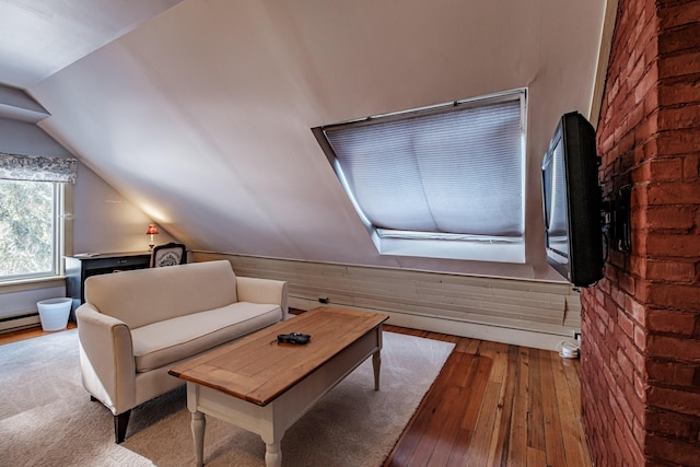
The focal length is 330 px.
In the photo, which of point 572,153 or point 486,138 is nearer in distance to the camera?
point 572,153

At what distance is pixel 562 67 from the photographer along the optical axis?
5.24 ft

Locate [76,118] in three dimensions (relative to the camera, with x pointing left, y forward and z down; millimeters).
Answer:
(2829, 3402, -1186)

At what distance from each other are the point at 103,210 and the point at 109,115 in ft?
6.54

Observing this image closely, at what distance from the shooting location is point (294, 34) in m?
1.83

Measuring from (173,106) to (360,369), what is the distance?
8.55 ft

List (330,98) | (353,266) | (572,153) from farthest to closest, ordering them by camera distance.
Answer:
(353,266) > (330,98) > (572,153)

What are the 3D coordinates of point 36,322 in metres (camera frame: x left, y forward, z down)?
(3.67, 3.86, 1.04)

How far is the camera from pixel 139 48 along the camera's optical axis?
7.47ft

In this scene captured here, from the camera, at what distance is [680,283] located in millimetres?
873

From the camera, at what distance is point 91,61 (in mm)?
2543

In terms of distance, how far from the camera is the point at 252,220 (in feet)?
12.8

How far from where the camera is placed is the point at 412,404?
2162 millimetres

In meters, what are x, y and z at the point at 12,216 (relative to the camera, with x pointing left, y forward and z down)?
(3.84, 3.75, -0.20)

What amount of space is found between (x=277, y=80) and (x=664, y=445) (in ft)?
7.83

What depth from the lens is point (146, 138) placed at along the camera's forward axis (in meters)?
3.20

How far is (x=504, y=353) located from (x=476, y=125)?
6.75 feet

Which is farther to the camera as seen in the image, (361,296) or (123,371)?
(361,296)

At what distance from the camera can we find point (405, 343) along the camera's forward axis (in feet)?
10.5

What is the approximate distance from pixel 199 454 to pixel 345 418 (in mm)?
811

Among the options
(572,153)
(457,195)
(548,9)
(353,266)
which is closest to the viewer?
(572,153)

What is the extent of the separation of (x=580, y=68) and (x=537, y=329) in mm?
2322

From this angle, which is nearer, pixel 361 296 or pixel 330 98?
pixel 330 98
